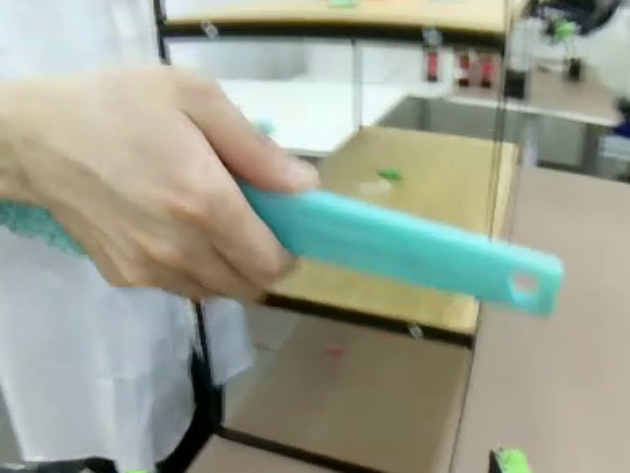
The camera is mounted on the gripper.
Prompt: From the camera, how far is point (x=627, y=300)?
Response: 672 mm

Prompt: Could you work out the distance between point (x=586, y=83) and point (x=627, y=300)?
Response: 1893 mm

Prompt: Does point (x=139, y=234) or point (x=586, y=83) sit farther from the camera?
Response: point (x=586, y=83)

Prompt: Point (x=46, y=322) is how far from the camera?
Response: 544 mm

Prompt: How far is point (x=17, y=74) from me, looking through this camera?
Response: 474 mm

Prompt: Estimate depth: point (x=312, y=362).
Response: 588 mm

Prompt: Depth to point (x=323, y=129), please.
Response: 1292 mm

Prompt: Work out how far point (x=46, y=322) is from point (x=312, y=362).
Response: 272 mm

